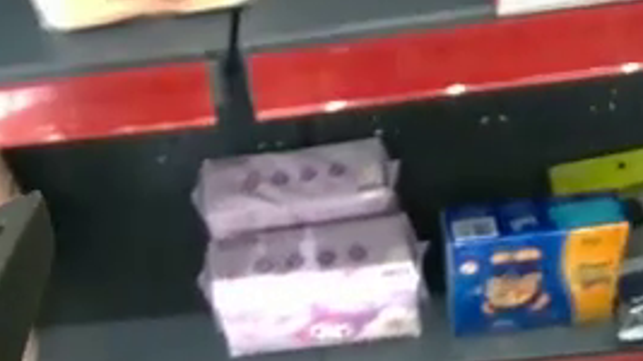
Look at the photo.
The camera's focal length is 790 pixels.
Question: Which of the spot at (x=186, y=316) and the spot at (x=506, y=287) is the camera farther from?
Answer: The spot at (x=186, y=316) is deeper.

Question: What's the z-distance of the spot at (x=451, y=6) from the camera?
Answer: The spot at (x=451, y=6) sits about 48.9 cm away.

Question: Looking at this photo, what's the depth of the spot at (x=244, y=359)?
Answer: Estimated at 83.0 cm.

